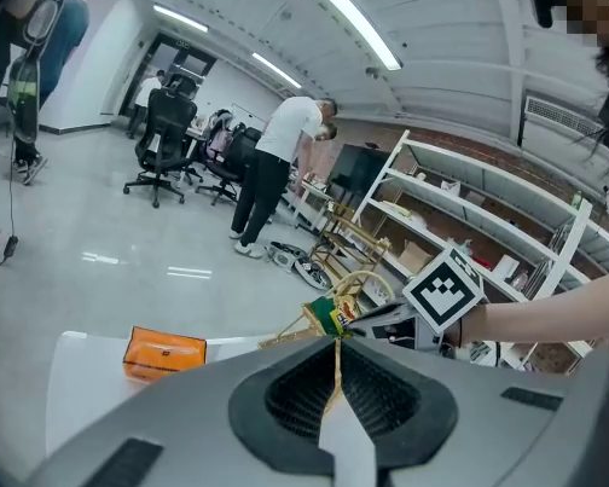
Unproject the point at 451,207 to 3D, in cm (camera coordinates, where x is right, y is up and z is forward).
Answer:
(154.0, 40.2, 154.0)

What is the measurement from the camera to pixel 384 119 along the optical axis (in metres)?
2.686

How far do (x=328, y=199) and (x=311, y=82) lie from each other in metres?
2.992

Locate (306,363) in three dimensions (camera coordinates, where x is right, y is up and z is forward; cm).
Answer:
(-0.1, -5.7, 7.8)

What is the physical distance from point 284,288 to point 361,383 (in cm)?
148.4

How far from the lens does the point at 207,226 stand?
5.834 ft

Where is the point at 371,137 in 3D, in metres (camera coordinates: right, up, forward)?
(1.187, 2.006, 2.966)

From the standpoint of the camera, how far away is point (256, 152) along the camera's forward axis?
152.5cm

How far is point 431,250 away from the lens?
6.056 feet

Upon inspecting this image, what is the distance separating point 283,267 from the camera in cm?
175.3

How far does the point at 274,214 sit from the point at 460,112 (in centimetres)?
338.7

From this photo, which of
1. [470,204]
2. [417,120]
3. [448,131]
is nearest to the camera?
[470,204]

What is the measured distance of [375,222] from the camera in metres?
2.514

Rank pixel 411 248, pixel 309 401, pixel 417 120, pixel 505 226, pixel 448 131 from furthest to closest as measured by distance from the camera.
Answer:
pixel 417 120 → pixel 448 131 → pixel 411 248 → pixel 505 226 → pixel 309 401

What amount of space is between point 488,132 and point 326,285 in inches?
106.66

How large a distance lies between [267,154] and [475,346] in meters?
2.728

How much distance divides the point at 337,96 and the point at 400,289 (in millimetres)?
4316

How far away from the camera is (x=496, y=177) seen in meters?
1.060

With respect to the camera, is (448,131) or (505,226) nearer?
(505,226)

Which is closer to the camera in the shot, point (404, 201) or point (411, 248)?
point (411, 248)

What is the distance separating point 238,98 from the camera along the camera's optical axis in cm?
414.6

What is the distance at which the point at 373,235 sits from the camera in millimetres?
2492

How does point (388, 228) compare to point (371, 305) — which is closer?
point (371, 305)
